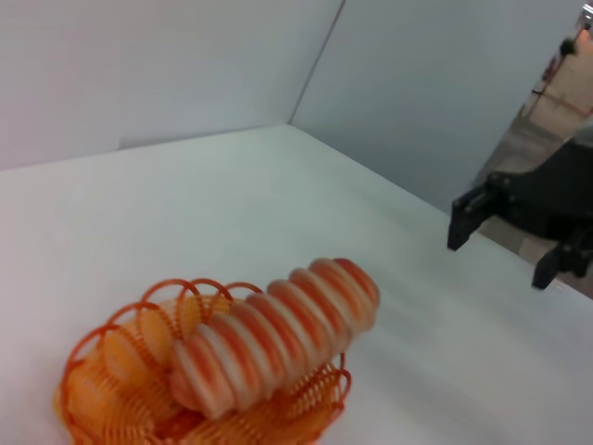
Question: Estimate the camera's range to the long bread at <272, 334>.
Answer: 31.1 cm.

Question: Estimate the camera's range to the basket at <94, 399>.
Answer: 29.4 cm.

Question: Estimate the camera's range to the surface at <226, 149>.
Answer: 71.2 cm.

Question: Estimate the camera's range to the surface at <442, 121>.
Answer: 86.0 cm.

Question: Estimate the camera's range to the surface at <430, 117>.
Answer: 86.0 cm.

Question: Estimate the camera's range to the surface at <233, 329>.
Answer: 31.0 cm.

